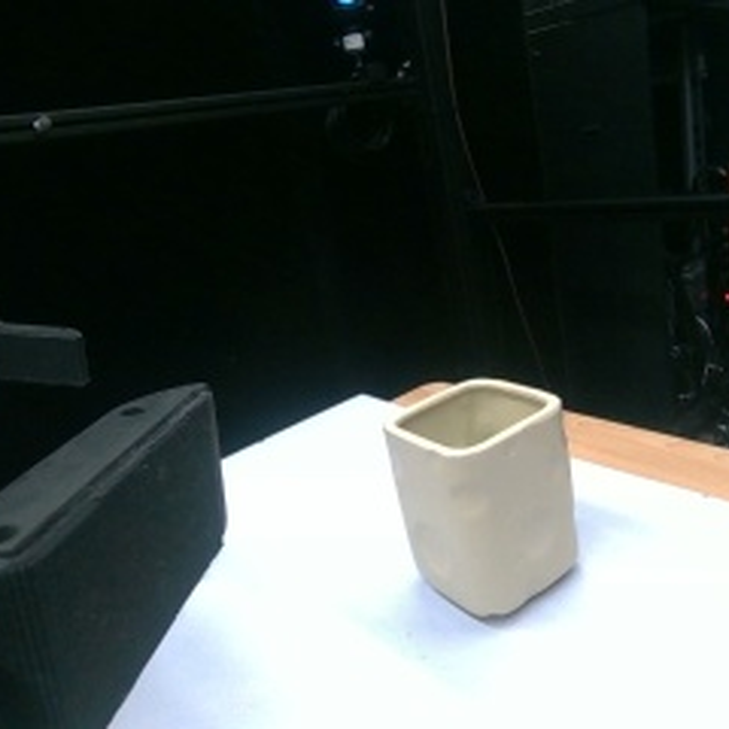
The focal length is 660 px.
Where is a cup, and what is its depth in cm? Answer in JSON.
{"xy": [484, 493], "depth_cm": 33.1}
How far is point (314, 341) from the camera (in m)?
1.479
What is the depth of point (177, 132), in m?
1.225
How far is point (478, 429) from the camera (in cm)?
41.7
